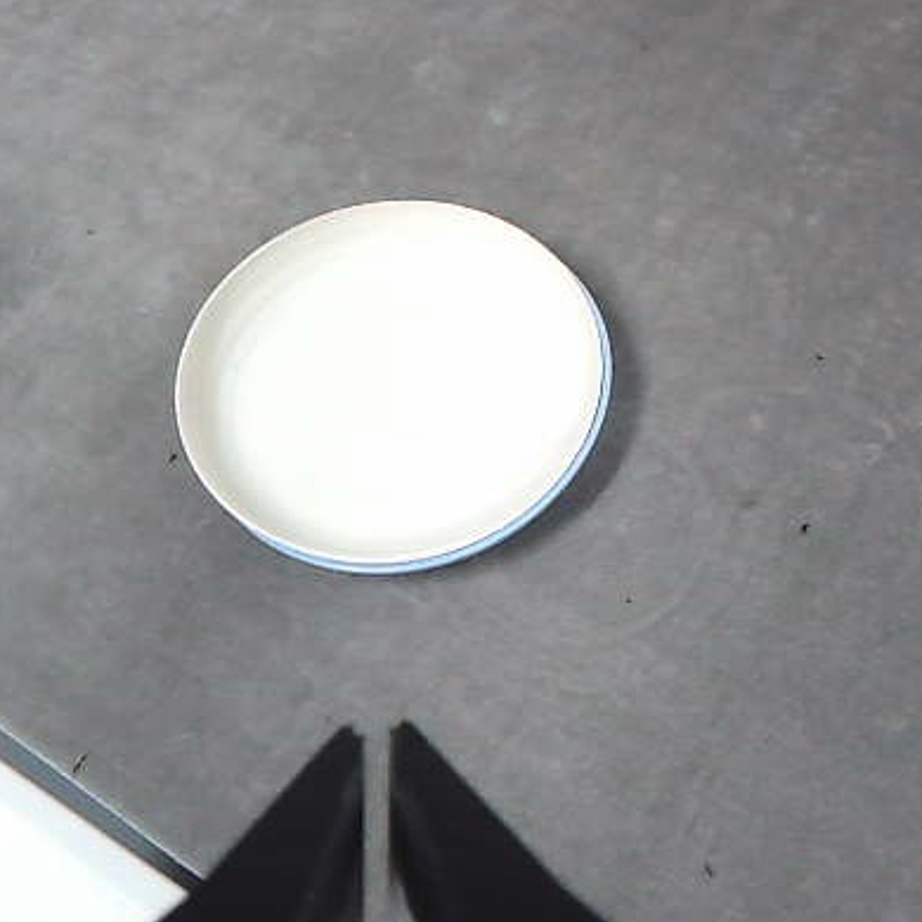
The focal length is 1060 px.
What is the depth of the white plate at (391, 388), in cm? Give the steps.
Real span ≈ 19.6 cm
Opposite edges: (249, 527), (535, 241)
Span in pixels = √((535 − 249)² + (527 − 241)²) = 404 px
Depth = focal length × real span / span in pixels = 1060 × 19.6 / 404 = 51.4 cm
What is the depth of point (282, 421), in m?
0.522
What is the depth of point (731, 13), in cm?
58.8
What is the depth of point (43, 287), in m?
0.612
